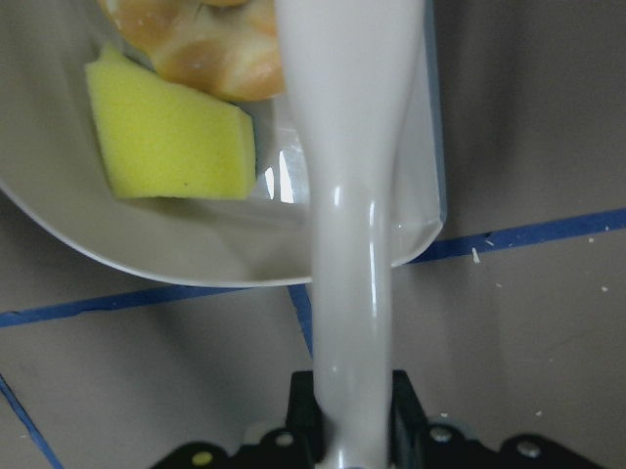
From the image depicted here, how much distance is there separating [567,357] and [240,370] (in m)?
0.179

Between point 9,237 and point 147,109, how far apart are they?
15.2cm

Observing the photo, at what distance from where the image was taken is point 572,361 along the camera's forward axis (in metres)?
0.229

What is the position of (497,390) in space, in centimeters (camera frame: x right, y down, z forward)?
(9.9, 8.3, 24.4)

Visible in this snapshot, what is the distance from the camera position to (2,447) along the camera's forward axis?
35.0 cm

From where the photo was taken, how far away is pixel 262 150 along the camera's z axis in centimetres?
20.9

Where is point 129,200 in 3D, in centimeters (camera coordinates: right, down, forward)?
(-8.6, -1.6, 21.1)

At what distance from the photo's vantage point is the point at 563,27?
171 mm

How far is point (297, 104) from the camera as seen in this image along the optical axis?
0.125m

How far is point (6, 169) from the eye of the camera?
0.178 meters

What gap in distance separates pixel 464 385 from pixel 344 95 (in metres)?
0.189

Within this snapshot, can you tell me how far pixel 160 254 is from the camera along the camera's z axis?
20.7 cm

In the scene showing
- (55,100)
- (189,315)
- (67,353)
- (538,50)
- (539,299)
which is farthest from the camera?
(67,353)

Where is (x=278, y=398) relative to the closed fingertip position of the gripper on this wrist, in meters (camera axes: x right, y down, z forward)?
(-0.034, 0.041, 0.115)

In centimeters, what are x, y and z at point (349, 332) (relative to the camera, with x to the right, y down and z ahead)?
(1.0, 2.7, 12.7)

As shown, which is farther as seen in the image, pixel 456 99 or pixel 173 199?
pixel 173 199

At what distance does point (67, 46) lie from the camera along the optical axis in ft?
0.651

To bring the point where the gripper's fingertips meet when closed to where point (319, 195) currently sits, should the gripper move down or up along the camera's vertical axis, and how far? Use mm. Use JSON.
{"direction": "up", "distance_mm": 69}

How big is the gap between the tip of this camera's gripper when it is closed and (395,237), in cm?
8.0

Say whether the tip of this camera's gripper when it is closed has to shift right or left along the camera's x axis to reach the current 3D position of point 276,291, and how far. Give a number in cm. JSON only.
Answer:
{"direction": "left", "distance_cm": 3.3}

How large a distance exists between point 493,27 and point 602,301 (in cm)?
13.5

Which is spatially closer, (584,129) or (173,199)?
(584,129)

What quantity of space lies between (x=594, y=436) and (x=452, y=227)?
0.147m

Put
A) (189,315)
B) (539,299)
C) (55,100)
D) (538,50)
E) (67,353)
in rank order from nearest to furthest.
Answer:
(538,50), (55,100), (539,299), (189,315), (67,353)

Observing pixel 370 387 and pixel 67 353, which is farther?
pixel 67 353

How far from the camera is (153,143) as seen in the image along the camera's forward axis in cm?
17.8

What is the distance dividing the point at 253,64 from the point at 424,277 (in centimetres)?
12.7
